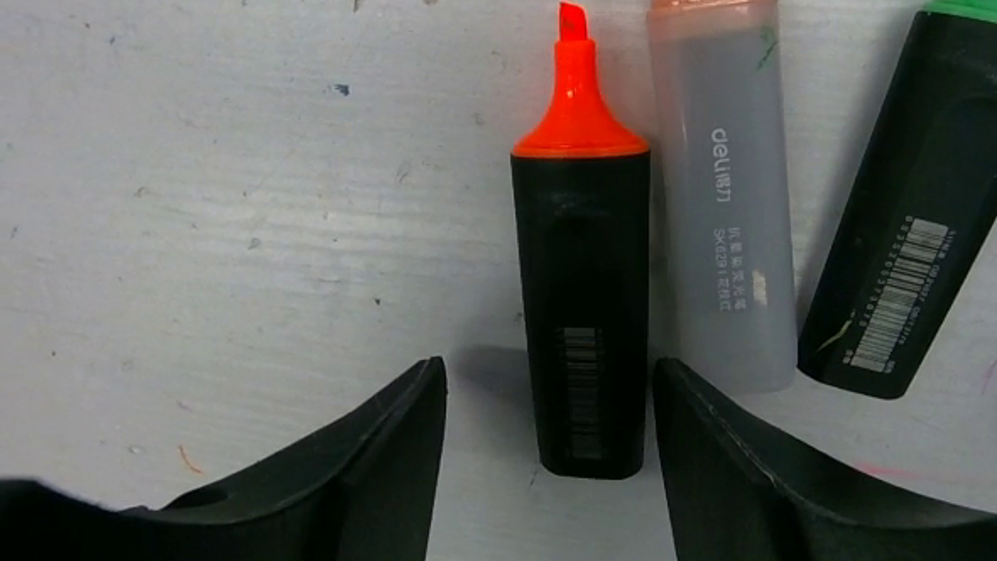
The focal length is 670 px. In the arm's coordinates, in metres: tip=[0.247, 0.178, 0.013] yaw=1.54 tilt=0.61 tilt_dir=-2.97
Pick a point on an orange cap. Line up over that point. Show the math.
Orange cap: pixel (580, 129)
Spot straight below the gripper: (547, 347)
Gap right in the picture ≈ 0.007 m
Gap up in the picture ≈ 0.049 m
Picture right, in the arm's axes = (cos(yaw), sin(yaw)) = (cos(1.54), sin(1.54)) = (0.031, 1.000)
Picture up, in the arm's axes = (-sin(yaw), cos(yaw)) = (-1.000, 0.031)
Move = gap right × picture right + gap up × picture up = 0.007 × (0.031, 1.000) + 0.049 × (-1.000, 0.031) = (-0.049, 0.009) m
New position = tip + move = (0.247, 0.178) + (-0.049, 0.009) = (0.198, 0.187) m
Length of the move = √((-0.049)² + 0.009²) = 0.050 m
Lined up before the move (within 0.02 m)? 0.050 ≥ 0.02, so no
